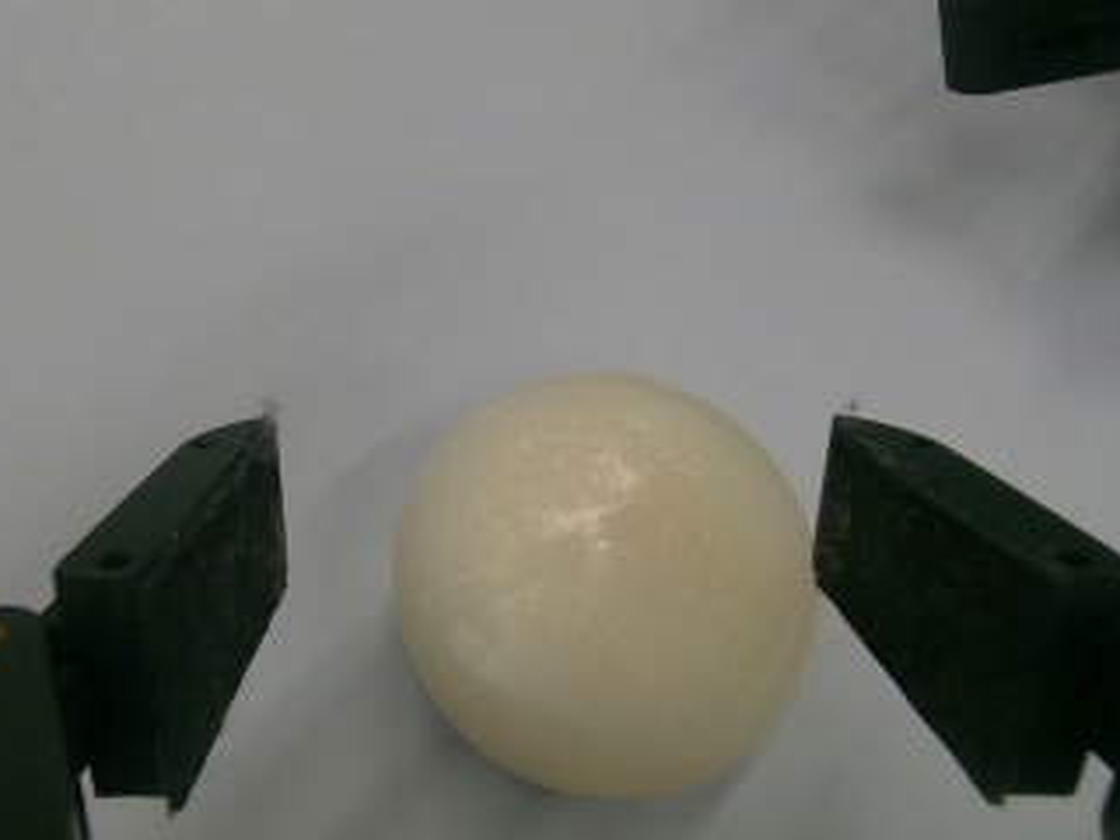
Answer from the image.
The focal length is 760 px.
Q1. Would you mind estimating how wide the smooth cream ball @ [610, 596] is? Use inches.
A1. About 2.4 inches.

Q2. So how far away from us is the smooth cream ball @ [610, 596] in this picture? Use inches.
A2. About 4.3 inches.

